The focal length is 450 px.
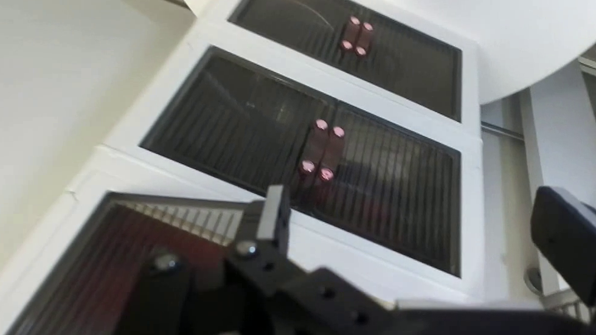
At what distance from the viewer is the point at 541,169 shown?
2.799ft

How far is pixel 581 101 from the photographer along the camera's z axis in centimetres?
99.9

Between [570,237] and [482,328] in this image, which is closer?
[482,328]

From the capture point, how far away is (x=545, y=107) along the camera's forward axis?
96.6 cm

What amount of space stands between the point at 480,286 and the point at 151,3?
973 mm

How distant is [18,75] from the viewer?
0.889m

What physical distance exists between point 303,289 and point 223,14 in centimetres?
64.4

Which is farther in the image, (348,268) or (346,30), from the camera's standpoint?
(346,30)

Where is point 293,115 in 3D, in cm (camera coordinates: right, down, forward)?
(-0.6, -7.0, 59.2)

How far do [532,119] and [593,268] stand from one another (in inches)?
36.72

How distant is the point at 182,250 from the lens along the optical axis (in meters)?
0.443

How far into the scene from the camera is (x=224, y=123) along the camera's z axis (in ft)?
1.834

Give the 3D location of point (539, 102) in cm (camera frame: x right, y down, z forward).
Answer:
(54.5, -14.7, 97.1)

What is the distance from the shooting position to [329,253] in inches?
18.97

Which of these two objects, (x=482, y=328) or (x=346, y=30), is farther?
(x=346, y=30)

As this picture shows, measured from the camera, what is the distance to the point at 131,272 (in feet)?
1.379

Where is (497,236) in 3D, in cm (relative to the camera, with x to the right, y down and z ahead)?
(42.2, 14.6, 92.4)

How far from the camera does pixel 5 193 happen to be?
0.745 meters

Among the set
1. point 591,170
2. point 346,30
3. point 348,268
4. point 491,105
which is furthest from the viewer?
point 491,105

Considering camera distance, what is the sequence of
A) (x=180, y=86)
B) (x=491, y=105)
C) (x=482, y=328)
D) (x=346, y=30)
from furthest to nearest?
(x=491, y=105) > (x=346, y=30) > (x=180, y=86) > (x=482, y=328)

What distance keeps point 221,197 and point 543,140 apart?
728 millimetres

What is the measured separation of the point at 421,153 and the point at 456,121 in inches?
4.25

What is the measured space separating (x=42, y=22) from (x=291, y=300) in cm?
109.9
